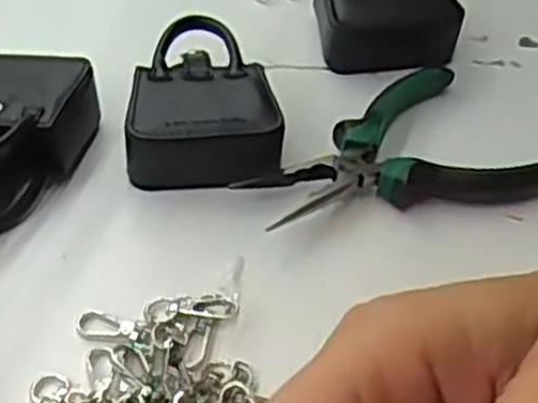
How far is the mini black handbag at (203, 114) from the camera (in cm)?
43.1
